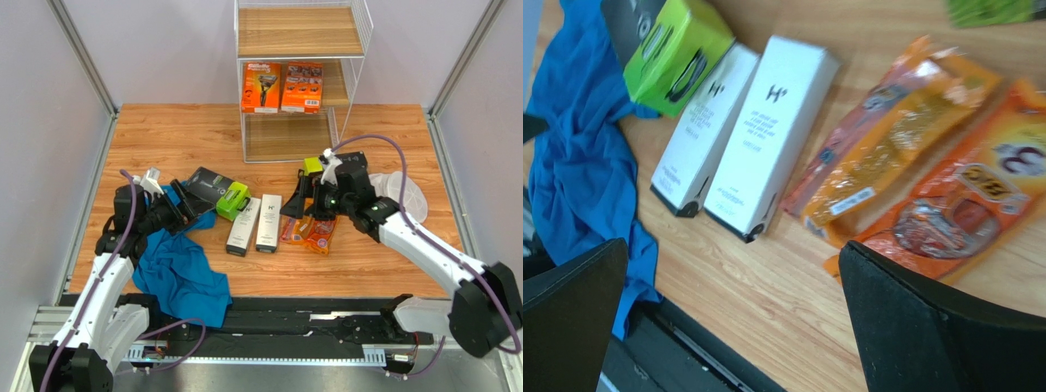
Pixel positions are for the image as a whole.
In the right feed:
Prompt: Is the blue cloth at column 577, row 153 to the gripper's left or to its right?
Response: left

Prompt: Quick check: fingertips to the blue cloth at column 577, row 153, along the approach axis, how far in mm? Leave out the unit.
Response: 287

